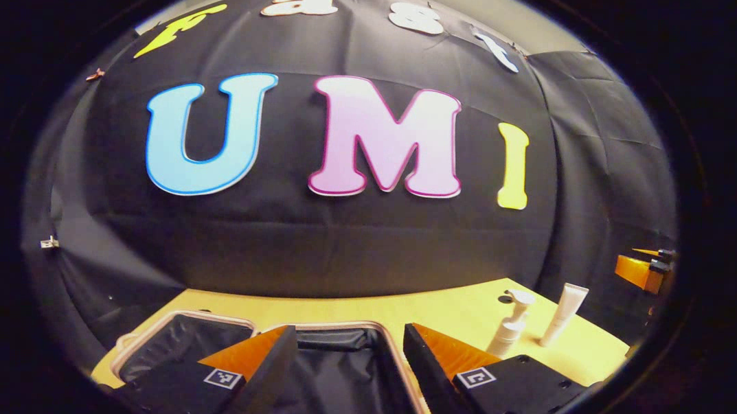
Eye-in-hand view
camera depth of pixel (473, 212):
0.562 metres.
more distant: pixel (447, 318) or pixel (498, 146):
Pixel (498, 146).
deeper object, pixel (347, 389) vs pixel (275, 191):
Pixel (275, 191).
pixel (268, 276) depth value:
0.489 metres.
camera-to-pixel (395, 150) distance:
0.474 metres.
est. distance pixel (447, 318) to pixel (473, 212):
0.326 metres.
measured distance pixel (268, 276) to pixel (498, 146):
0.754 metres.
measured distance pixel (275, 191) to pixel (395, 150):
0.277 metres.
